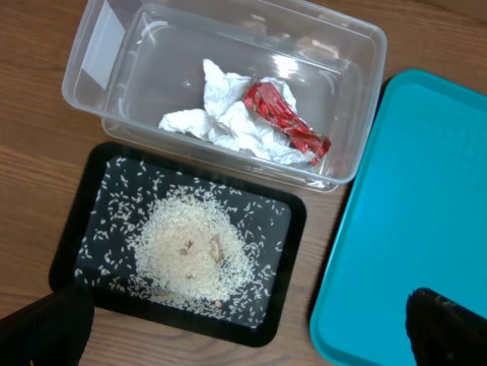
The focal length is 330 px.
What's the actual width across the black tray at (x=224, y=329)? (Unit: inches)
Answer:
7.8 inches
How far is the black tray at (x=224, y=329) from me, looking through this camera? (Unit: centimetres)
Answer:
41.6 centimetres
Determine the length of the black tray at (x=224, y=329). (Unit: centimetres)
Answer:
28.6 centimetres
